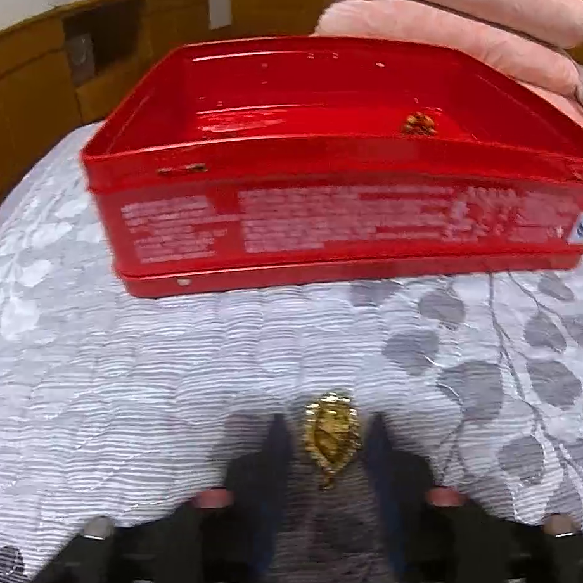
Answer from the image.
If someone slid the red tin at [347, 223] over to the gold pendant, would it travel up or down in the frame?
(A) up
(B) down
B
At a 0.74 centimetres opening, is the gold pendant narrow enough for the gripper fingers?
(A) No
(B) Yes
A
